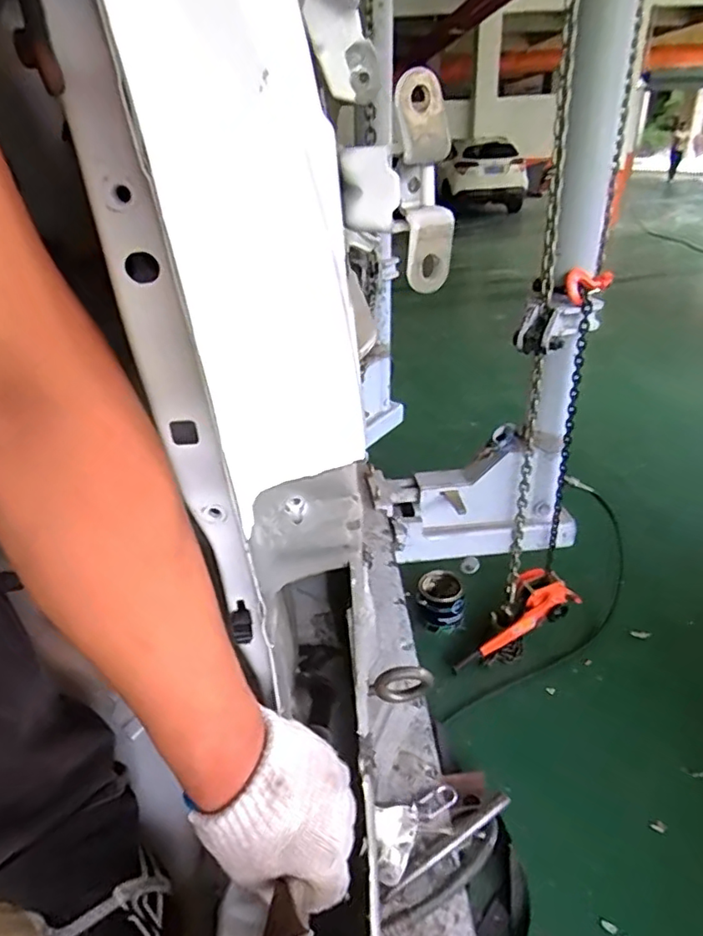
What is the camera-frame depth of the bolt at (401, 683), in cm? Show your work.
Edges: (370, 685), (432, 685)
Actual span parallel to the image plane ~ 7.4 cm
Span in the image = 432 - 370 = 62 px
Focal length ~ 570 px
Distance = focal length * actual span / span in the image = 570 * 7.4 / 62 = 68.0 cm
